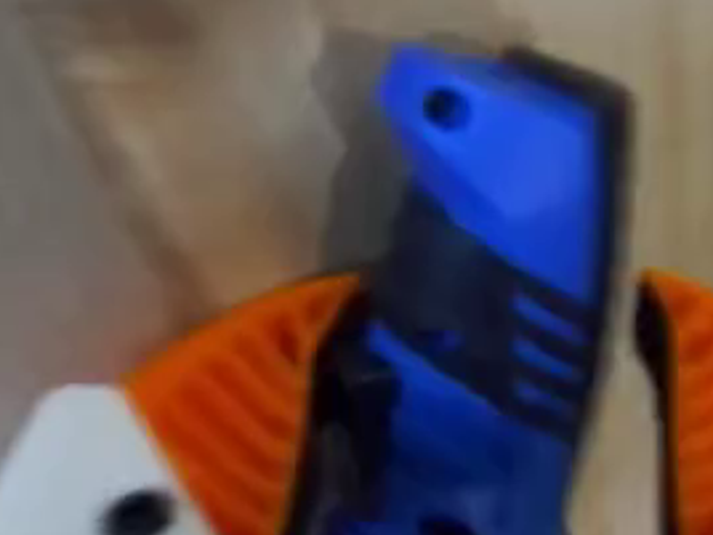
The spot at pixel (453, 357) is less than 8 cm from camera, true?
No
How far from the spot at pixel (520, 235) is the spot at pixel (517, 416) (centimeters)? Leave out the unit.
3.4
which one closer to camera, the spot at pixel (384, 416) or the spot at pixel (1, 118)?
spot at pixel (1, 118)
